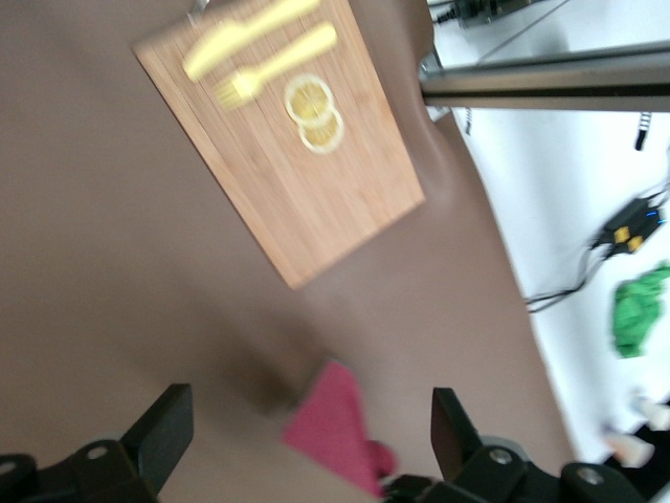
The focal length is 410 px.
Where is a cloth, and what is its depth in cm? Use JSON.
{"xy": [639, 308], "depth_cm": 93.0}
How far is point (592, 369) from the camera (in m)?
0.966
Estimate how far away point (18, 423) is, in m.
0.485
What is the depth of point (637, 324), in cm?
93.9
